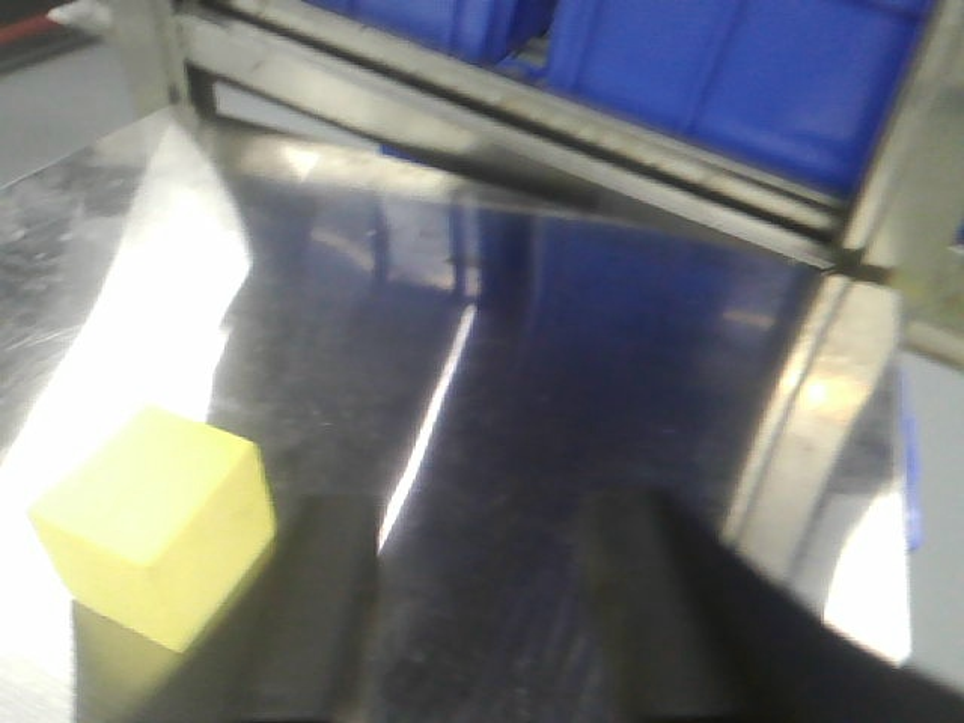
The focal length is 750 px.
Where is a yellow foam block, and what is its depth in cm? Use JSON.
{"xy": [158, 526], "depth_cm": 25.8}
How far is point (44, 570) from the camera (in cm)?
30.1
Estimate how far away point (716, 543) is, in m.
0.09
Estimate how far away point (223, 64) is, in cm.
63.6
